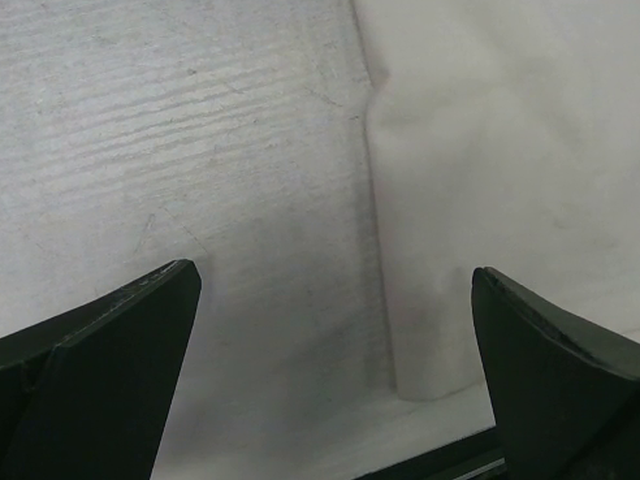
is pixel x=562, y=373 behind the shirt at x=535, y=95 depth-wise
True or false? False.
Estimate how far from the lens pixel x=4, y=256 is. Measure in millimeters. Approximately 159 millimeters.
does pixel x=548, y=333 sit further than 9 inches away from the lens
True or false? False.
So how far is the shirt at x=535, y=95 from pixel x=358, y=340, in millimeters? Approximately 105 millimeters.
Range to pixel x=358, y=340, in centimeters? Approximately 17.5 centimeters.
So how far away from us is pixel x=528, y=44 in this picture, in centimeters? Approximately 17.0 centimeters.
